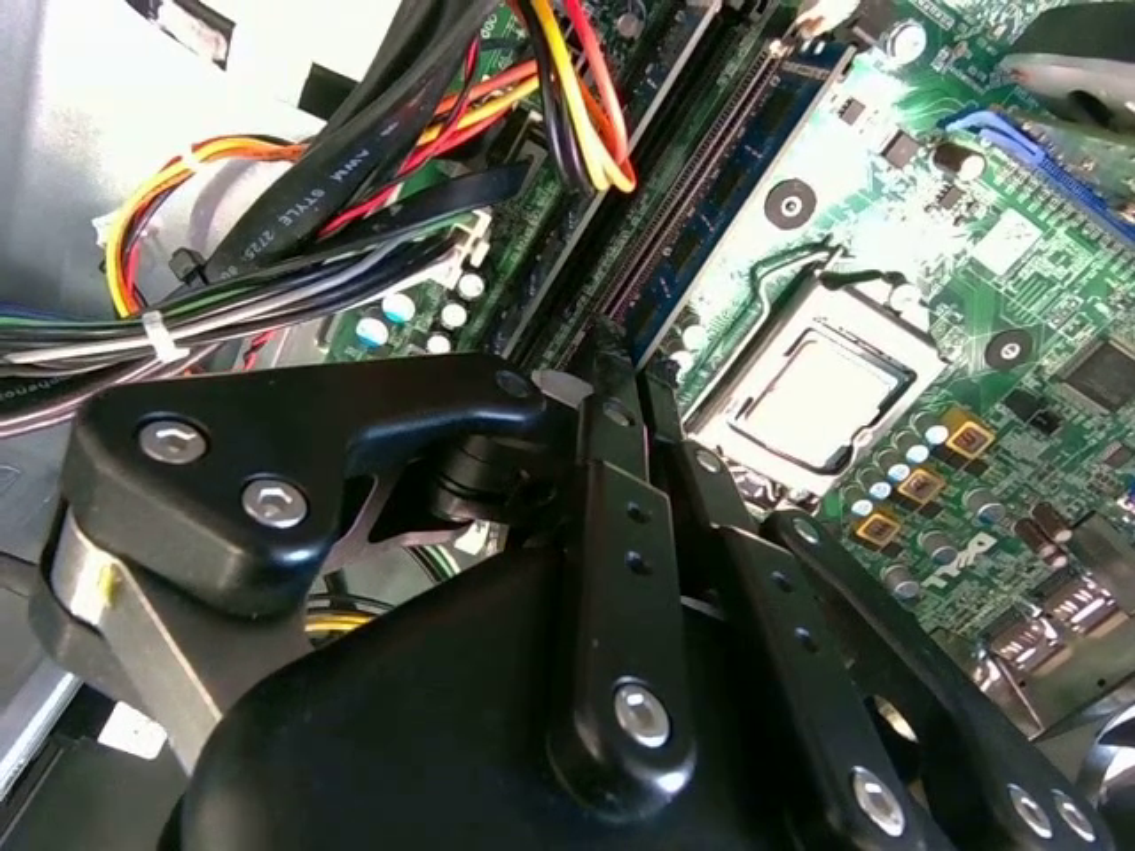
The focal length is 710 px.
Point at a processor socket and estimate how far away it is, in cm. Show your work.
Location: (825, 380)
Endpoints: (755, 471), (885, 307)
Span in pixels = √((885 - 755)² + (471 - 307)²) = 209 px
Real span ≈ 5.5 cm
Depth = focal length · real span / span in pixels = 710 · 5.5 / 209 = 18.7 cm
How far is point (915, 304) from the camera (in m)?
0.173
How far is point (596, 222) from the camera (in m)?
0.161
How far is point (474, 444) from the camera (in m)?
0.107
